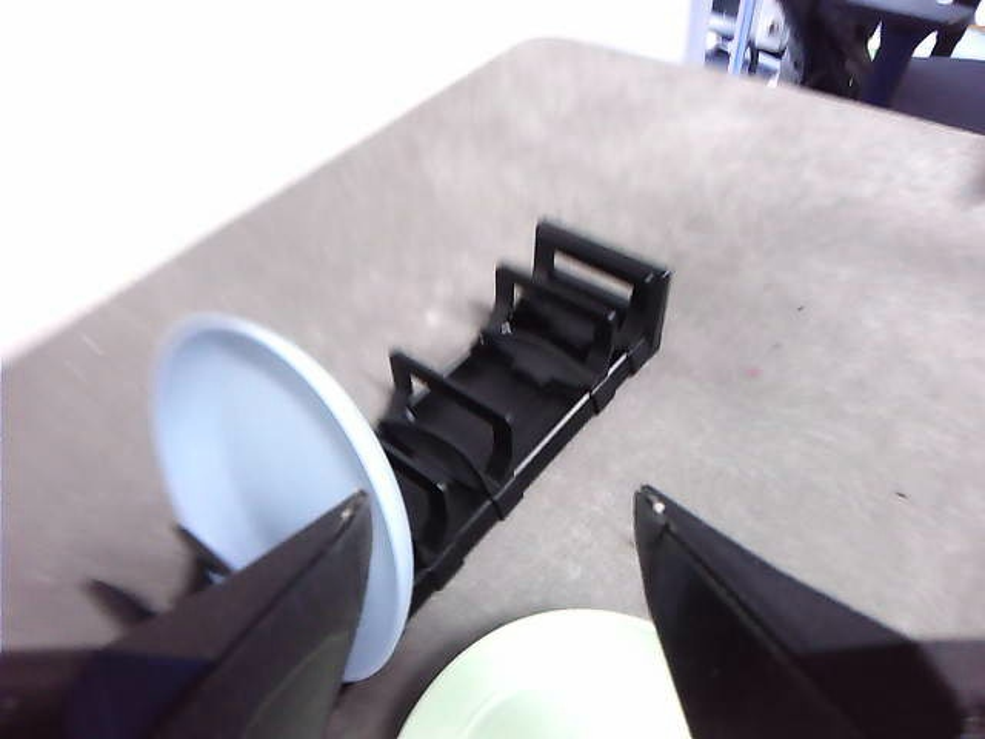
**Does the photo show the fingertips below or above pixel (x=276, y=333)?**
below

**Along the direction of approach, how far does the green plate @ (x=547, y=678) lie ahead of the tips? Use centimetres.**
around 19.0 centimeters

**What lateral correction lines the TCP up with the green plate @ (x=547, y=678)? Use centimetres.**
right 2.3 centimeters

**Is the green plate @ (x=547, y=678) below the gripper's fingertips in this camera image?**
yes

